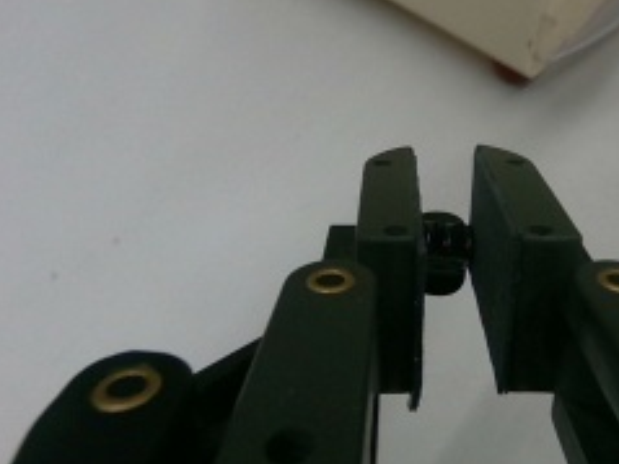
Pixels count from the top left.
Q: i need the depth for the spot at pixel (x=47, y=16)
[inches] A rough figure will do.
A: 10 in
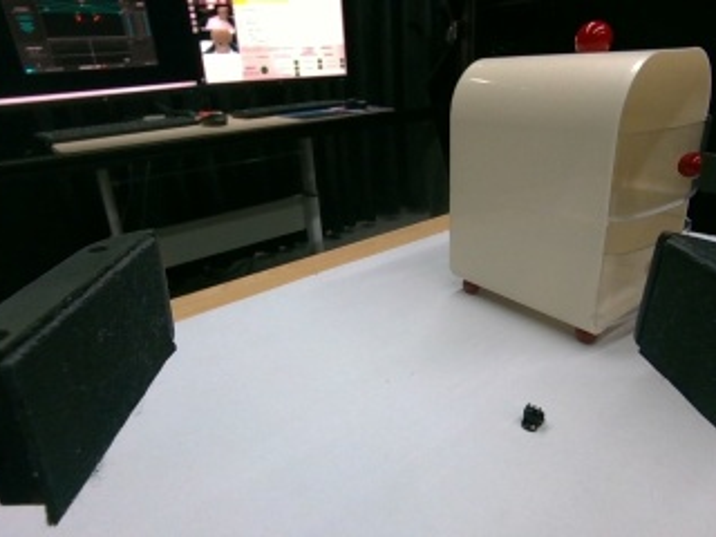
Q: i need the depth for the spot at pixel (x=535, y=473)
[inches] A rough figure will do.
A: 10 in
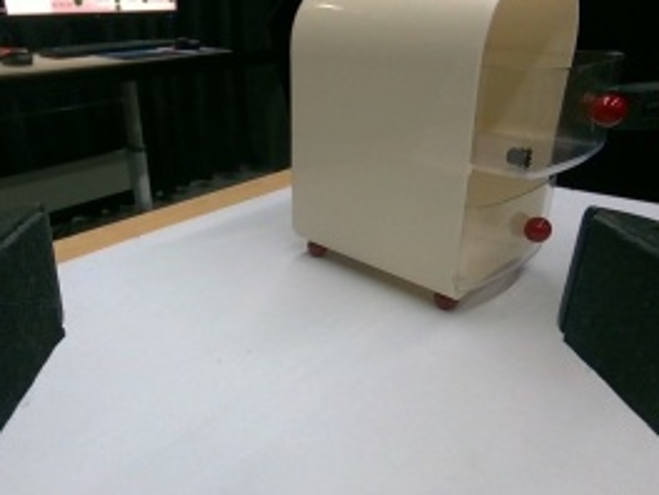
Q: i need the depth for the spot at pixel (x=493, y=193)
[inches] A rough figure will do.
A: 14 in
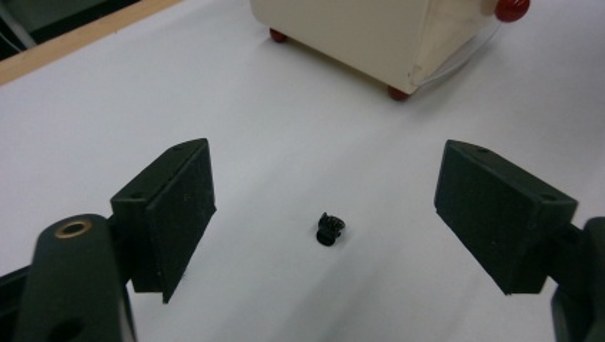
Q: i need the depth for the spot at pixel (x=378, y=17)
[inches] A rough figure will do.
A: 7 in
